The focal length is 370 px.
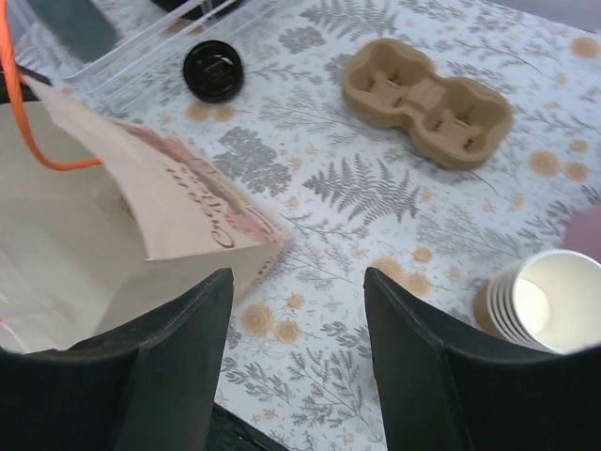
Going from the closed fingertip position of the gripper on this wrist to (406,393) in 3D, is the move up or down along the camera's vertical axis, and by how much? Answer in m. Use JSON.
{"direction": "down", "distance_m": 0.021}

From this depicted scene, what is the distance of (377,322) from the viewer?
0.398 ft

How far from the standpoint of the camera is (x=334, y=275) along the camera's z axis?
1.557 ft

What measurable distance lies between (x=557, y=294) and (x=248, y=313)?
13.54 inches

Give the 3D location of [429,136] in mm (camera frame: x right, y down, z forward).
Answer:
(154, -111, 441)

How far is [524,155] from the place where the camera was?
19.51 inches

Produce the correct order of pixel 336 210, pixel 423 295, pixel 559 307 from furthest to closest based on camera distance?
pixel 336 210
pixel 423 295
pixel 559 307

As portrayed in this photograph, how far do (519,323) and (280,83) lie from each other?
45.0cm

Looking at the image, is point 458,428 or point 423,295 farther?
point 423,295

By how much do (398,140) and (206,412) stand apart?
47.6 cm

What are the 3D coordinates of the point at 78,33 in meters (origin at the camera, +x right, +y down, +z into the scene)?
(-0.326, -0.288, 0.535)

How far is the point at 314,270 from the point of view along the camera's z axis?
0.48 metres

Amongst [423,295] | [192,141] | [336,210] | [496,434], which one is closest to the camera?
[496,434]

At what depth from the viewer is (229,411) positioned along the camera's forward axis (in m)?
0.44

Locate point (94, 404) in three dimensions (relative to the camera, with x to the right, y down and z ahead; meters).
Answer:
(-0.031, 0.026, 0.054)

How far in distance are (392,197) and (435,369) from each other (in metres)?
0.44

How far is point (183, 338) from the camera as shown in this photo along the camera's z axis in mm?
88

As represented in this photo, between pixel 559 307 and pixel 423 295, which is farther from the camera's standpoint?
pixel 423 295

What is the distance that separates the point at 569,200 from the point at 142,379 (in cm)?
55.9

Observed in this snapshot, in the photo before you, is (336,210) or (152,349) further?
(336,210)

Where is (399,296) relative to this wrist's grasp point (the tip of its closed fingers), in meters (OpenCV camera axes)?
(0.031, 0.001, -0.039)

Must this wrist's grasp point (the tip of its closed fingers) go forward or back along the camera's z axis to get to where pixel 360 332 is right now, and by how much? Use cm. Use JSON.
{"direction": "forward", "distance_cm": 30.4}

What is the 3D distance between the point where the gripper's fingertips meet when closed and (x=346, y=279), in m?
0.33

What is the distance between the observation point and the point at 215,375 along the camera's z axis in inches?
4.80

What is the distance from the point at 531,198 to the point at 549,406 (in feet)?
1.70

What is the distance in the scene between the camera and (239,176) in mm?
526

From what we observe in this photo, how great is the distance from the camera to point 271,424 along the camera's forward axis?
17.06 inches
